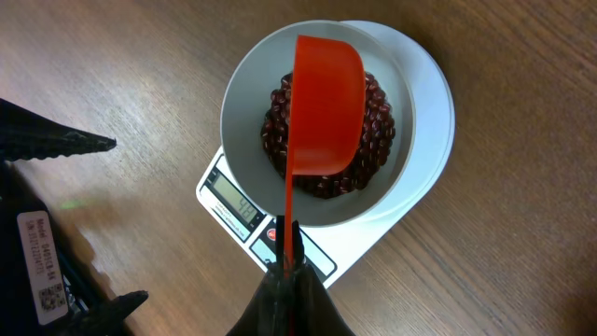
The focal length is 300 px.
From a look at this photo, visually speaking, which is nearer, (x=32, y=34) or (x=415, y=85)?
(x=415, y=85)

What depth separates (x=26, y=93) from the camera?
1.345 ft

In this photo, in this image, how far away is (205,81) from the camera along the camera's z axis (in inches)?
11.97

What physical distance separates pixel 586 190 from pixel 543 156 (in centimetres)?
3.3

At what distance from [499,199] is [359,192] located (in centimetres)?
10.8

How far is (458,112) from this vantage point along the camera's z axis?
225mm

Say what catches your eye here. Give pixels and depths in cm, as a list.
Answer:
- scoop (326, 93): 8.8 cm
- bowl (241, 104): 20.8 cm
- beans (378, 140): 19.8 cm

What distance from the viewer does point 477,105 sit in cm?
22.0

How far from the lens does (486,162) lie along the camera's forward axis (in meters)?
0.22

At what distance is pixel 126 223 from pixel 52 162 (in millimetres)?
149

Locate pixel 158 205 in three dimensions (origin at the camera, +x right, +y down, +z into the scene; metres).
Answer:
(-0.155, 0.043, 0.340)

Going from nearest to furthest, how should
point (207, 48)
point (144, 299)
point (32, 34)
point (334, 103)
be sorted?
point (334, 103) < point (144, 299) < point (207, 48) < point (32, 34)

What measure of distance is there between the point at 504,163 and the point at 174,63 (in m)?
0.31

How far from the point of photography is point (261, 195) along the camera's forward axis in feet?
0.67

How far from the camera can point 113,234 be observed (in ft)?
1.22

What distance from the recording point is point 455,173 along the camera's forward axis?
228 millimetres

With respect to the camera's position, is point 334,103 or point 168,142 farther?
point 168,142

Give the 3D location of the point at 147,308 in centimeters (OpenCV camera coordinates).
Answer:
(-17.7, 16.9, 36.0)
